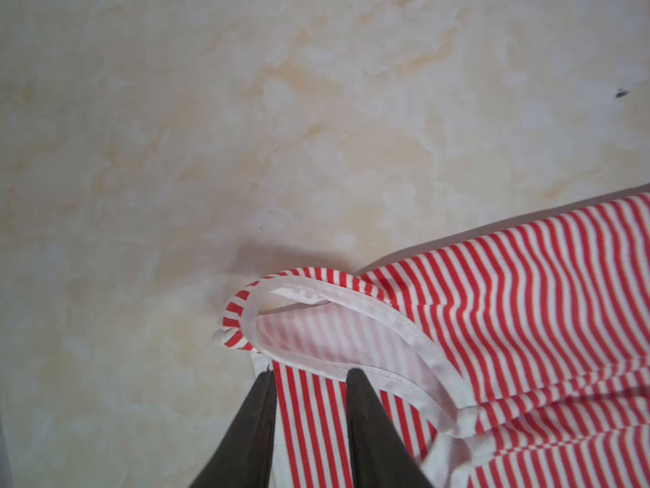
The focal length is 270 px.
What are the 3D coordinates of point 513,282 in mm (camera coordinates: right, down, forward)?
(137, 26, 210)

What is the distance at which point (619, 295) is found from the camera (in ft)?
0.693

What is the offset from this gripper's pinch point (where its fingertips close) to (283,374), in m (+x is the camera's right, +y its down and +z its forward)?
(-0.025, 0.044, 0.113)

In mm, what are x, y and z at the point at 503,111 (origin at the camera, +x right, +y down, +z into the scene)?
(138, -96, 218)

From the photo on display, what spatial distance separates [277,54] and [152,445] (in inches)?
12.09

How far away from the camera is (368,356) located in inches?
8.26

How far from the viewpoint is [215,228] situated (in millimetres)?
214

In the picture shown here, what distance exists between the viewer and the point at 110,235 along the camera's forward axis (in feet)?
0.700

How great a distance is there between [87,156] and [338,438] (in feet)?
0.965

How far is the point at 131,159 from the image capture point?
216mm

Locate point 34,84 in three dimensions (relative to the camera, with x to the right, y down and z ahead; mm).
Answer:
(-258, -132, 220)

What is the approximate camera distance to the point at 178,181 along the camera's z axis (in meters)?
0.216

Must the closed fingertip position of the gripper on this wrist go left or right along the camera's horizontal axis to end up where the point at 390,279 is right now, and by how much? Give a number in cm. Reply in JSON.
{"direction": "right", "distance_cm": 5.6}

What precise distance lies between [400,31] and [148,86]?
8.48 inches

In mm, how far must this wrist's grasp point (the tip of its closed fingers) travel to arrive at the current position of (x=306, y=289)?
99

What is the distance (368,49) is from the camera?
0.221 metres

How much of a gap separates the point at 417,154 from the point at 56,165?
0.989 feet

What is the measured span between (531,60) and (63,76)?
0.391 meters

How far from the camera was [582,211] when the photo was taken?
0.697ft

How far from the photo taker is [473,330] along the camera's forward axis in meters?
0.211

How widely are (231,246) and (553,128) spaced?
262 millimetres

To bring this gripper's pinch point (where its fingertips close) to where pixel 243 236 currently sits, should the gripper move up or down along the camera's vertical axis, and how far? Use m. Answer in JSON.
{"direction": "up", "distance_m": 0.054}
